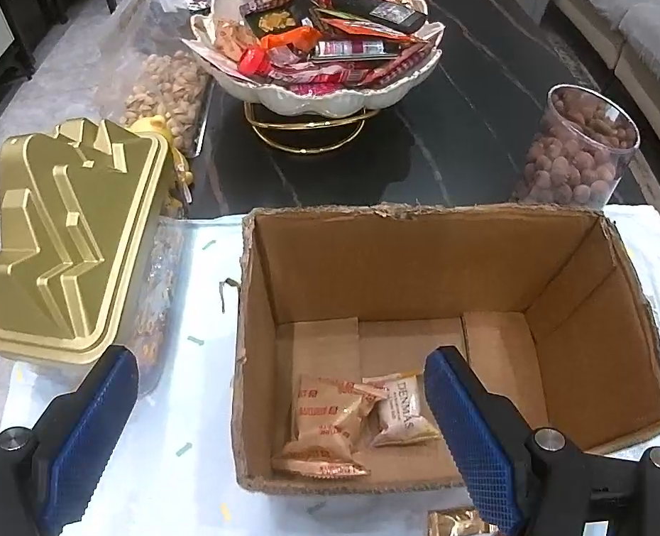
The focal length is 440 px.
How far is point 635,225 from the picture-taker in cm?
42.8

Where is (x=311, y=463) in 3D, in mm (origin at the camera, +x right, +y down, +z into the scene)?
(-10, 132, 274)

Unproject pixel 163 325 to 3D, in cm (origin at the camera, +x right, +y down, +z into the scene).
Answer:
(-14.1, 5.1, 35.3)

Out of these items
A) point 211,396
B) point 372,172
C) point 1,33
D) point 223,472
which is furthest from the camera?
point 1,33

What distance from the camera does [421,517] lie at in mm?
290

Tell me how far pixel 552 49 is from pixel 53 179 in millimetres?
776

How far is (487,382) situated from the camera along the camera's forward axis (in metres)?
0.335

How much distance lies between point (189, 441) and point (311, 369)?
0.375 ft

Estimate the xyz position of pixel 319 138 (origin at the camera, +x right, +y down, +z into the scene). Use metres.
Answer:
(-0.010, -0.149, 0.489)

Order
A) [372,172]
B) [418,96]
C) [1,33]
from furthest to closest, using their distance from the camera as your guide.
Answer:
[1,33], [418,96], [372,172]

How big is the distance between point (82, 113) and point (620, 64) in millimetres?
1691

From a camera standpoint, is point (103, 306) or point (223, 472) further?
point (223, 472)

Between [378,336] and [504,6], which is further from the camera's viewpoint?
[504,6]

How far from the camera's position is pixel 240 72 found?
1.280ft

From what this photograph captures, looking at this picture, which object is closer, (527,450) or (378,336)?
(527,450)

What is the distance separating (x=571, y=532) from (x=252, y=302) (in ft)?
0.645

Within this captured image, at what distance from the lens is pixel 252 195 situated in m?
0.447

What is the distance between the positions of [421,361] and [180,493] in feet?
0.718

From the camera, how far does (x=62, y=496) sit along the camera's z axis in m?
0.062

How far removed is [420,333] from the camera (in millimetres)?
360

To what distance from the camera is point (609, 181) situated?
0.335 meters

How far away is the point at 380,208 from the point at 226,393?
198 millimetres

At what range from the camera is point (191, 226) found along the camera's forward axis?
0.417m
